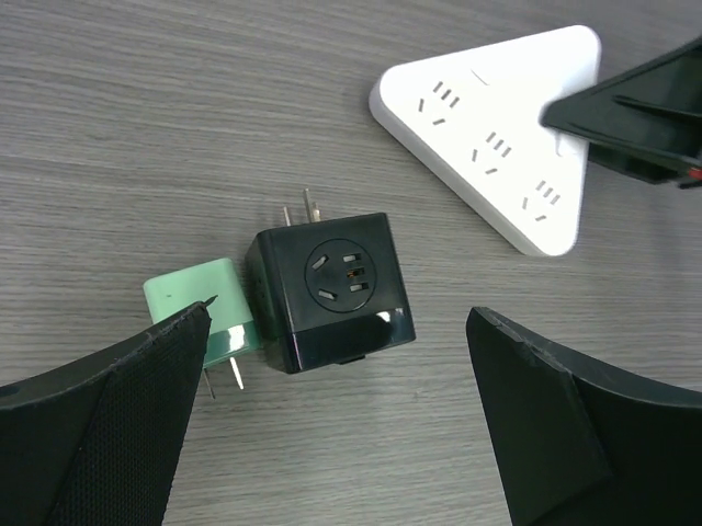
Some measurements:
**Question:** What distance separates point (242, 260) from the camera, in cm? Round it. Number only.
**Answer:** 22

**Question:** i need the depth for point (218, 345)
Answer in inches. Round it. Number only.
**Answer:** 7

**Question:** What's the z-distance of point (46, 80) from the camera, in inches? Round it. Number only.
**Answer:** 8

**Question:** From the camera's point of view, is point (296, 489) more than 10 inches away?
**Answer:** No.

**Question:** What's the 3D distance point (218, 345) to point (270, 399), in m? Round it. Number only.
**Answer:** 0.05

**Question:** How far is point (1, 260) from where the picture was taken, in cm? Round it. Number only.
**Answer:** 19

